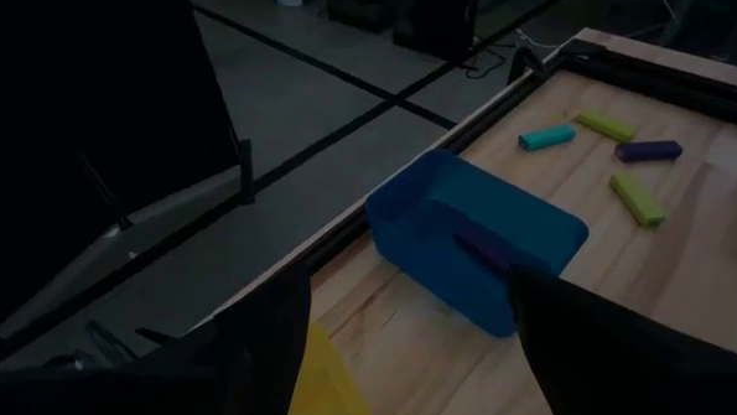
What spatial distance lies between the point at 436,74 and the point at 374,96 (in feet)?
1.40

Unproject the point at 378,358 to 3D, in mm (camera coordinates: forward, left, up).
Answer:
(355, -9, -135)

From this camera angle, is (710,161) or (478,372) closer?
(478,372)

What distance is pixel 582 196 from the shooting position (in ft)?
1.57

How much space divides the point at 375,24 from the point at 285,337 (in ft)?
9.73

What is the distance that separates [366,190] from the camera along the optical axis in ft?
5.67

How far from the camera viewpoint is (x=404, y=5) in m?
2.51

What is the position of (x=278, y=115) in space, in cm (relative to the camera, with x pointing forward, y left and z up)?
(217.3, 48.6, 49.3)

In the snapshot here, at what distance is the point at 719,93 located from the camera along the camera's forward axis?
23.23 inches

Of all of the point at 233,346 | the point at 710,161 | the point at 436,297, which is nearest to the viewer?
the point at 233,346

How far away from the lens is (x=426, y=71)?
2.42 meters

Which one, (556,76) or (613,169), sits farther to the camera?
(556,76)

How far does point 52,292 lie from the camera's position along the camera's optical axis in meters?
1.42

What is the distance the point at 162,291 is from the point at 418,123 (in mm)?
1379

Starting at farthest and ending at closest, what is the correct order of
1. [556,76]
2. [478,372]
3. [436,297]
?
[556,76] → [436,297] → [478,372]

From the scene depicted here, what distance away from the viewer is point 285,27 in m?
2.97

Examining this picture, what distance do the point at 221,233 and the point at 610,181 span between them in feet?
4.71

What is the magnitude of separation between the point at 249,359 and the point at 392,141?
6.331 feet

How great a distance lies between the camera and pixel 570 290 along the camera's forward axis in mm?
85

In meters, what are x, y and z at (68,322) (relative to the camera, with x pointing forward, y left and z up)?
(1.361, 1.019, -0.392)

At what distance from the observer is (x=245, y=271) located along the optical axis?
146.9 cm

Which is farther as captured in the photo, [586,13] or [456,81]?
[586,13]

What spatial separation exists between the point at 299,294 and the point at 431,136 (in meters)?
1.94
